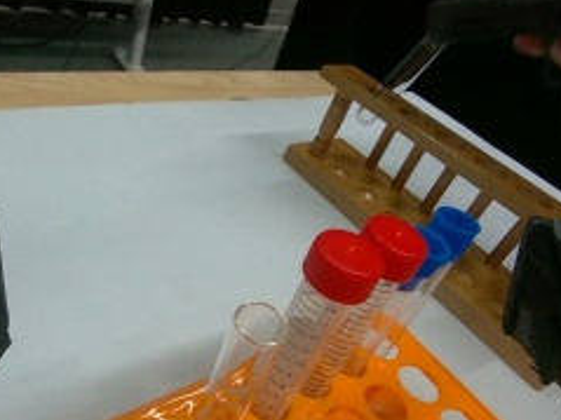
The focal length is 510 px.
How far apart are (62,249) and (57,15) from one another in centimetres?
212.8

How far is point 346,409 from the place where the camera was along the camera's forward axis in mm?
196

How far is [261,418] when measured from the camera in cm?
17.7

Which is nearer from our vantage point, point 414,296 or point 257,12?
point 414,296

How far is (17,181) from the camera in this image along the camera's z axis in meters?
0.294

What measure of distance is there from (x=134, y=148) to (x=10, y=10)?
197.4 centimetres

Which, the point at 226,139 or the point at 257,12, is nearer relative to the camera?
the point at 226,139

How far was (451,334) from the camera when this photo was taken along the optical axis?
13.05 inches

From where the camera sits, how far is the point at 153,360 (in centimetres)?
23.5

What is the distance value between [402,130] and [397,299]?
0.186m

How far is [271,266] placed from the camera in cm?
32.0

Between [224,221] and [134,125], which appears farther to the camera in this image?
[134,125]

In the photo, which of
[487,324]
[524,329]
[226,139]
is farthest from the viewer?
[226,139]

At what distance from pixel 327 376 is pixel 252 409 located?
3.0 centimetres

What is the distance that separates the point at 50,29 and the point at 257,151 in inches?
73.21

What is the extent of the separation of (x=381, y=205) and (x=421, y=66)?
102 millimetres

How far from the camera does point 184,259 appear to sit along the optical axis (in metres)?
0.296

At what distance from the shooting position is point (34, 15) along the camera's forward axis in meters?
1.963

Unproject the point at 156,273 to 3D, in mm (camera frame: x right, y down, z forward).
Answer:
(-70, 36, 279)

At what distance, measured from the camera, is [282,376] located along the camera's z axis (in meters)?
0.165

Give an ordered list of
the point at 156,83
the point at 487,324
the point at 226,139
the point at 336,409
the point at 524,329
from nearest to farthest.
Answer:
the point at 524,329
the point at 336,409
the point at 487,324
the point at 226,139
the point at 156,83

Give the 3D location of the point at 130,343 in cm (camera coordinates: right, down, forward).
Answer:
(-7.3, 6.5, 23.7)

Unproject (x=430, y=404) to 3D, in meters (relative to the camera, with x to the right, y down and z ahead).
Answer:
(0.059, 0.078, 0.212)
